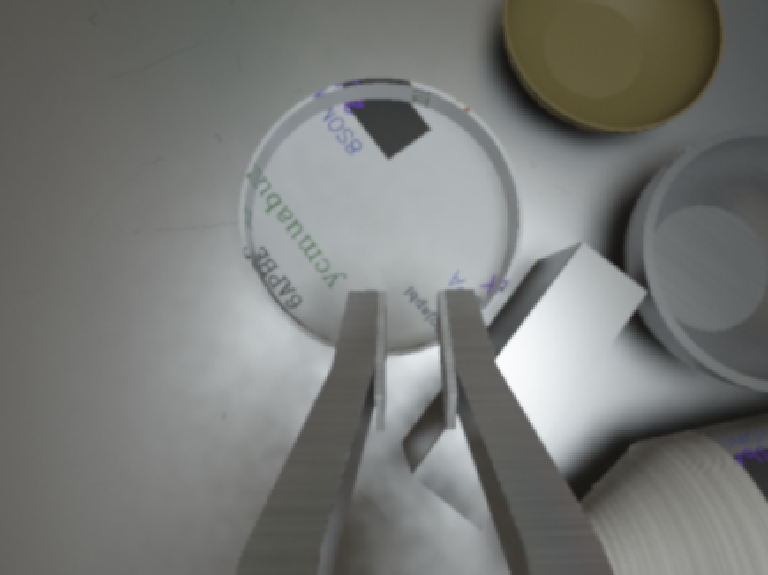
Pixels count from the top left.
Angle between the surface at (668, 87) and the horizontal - 35 deg
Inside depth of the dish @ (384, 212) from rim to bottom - 14 mm
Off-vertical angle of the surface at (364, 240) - 90 deg
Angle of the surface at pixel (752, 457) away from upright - 34 deg
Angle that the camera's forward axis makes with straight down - 5 deg
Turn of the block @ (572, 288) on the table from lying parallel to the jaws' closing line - 51 deg
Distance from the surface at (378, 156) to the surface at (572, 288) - 91 mm
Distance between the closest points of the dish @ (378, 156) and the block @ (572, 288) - 6 mm
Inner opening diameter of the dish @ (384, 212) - 100 mm
